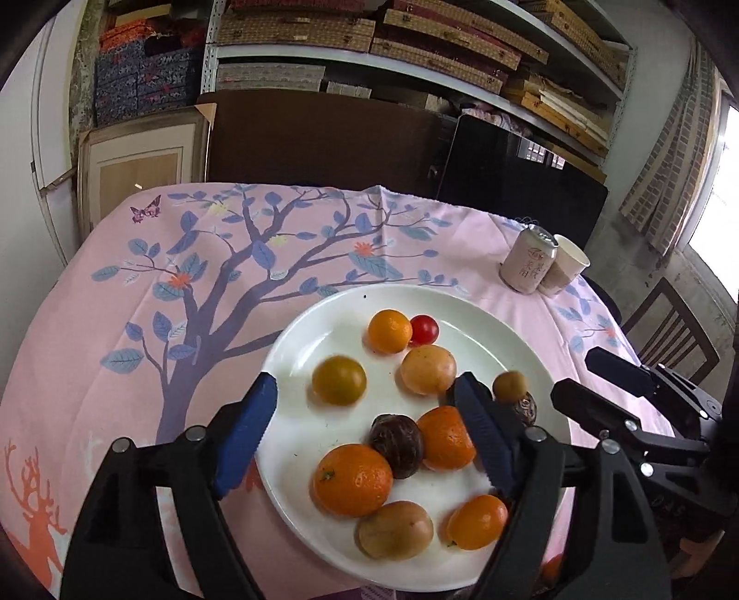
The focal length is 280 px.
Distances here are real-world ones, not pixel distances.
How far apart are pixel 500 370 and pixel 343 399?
0.16 m

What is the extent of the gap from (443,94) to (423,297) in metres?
1.09

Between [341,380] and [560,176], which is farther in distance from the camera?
[560,176]

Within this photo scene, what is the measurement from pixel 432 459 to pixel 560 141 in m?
1.54

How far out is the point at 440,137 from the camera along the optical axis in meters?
0.93

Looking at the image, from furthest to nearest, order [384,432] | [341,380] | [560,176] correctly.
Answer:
[560,176], [341,380], [384,432]

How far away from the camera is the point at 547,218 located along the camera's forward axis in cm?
109.6

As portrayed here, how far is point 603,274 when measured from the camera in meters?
1.17

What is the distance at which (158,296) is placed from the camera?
9.32 inches

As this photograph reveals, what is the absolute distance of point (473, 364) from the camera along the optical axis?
0.838ft

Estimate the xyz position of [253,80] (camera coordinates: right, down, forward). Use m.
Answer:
(-0.401, -0.800, 0.720)

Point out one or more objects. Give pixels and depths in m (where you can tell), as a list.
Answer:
- yellow tomato (340, 381): 0.182 m
- pink tablecloth (116, 323)

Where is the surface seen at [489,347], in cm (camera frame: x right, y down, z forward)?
(12.4, 4.3, 26.3)

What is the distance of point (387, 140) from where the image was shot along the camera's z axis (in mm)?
915

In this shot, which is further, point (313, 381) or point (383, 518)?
point (313, 381)

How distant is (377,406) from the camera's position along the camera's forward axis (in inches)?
8.26

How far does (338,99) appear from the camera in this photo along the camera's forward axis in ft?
2.62

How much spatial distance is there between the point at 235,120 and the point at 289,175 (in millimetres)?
304
